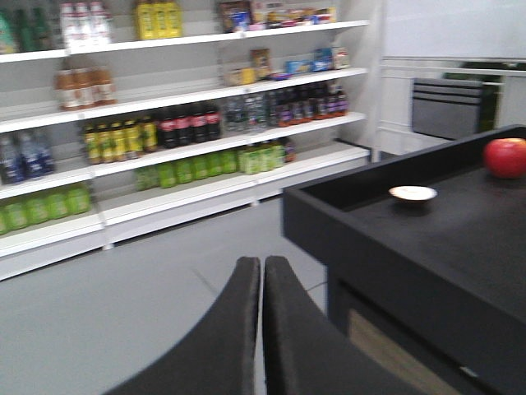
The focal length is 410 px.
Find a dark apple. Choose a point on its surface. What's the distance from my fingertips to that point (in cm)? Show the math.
Where the fingertips would meet: pixel (259, 287), depth ≈ 12.0 cm
Dark apple: pixel (505, 154), depth ≈ 86.3 cm
Forward = object depth - fingertip depth = 86.3 - 12.0 = 74.3 cm
Right of the fingertips ≈ 52.0 cm
Down from the fingertips ≈ -9.7 cm
Straight-line distance = sqrt(forward^2 + right^2 + down^2) = sqrt(74.3^2 + 52.0^2 + (-9.7)^2) = 91.2 cm
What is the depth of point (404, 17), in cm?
222.3
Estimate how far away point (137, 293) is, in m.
1.803
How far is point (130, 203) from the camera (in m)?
2.352
